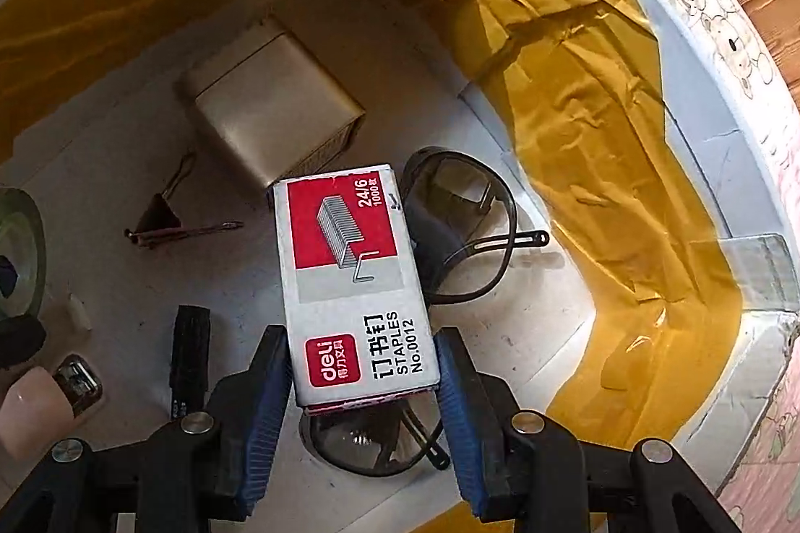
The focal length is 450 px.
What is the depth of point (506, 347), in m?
0.185
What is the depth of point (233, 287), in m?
0.172
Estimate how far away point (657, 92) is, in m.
0.102
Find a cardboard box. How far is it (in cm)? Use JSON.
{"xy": [355, 306], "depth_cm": 11.5}
